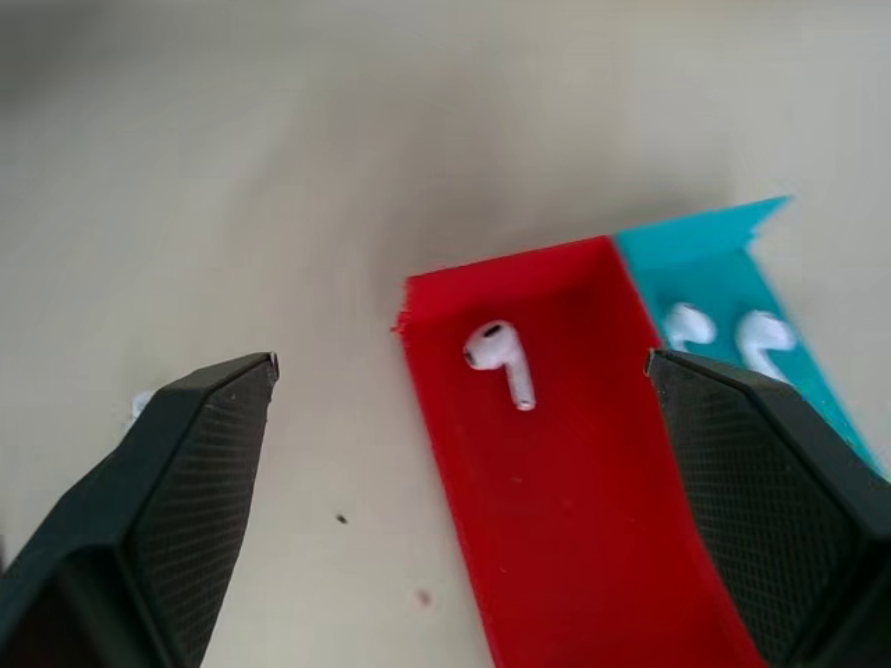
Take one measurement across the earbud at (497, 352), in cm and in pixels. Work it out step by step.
Physical span ≈ 3.4 cm
Opposite edges: (476, 331), (532, 387)
Span in the image = √((532 − 476)² + (387 − 331)²) = 79 px
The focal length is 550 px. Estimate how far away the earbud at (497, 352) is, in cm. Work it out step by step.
Distance = focal length × physical span ÷ span in the image = 550 × 3.4 ÷ 79 = 23.7 cm
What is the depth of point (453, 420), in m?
0.234
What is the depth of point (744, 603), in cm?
7.3
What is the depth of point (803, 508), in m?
0.062
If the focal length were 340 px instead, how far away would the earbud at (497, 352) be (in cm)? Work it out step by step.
Distance = focal length × physical span ÷ span in the image = 340 × 3.4 ÷ 79 = 14.6 cm
